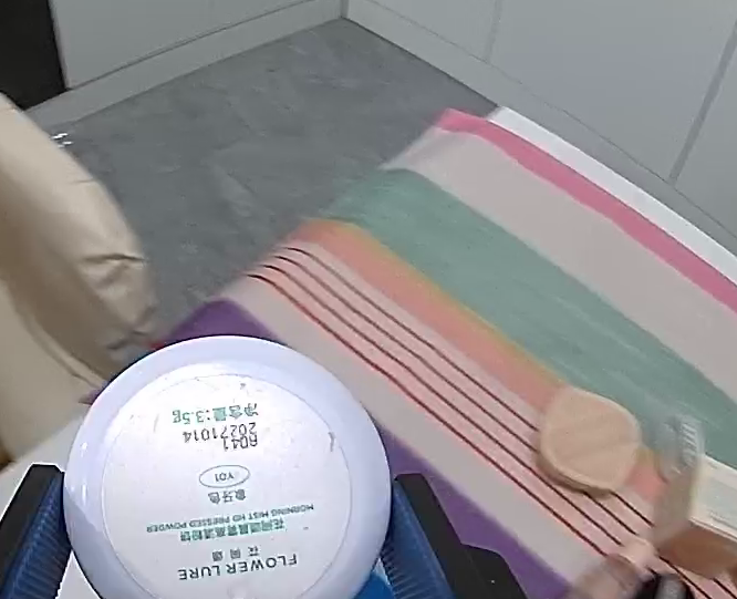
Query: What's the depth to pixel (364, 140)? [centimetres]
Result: about 131.5 centimetres
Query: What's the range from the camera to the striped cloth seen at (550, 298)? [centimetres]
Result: about 47.6 centimetres
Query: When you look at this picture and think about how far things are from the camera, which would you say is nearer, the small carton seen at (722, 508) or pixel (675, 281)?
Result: the small carton seen at (722, 508)
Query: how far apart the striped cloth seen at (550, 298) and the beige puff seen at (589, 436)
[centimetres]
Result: about 12.0 centimetres
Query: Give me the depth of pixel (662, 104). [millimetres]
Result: about 1165 millimetres
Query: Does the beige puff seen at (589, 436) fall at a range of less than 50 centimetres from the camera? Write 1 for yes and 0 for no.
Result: 1
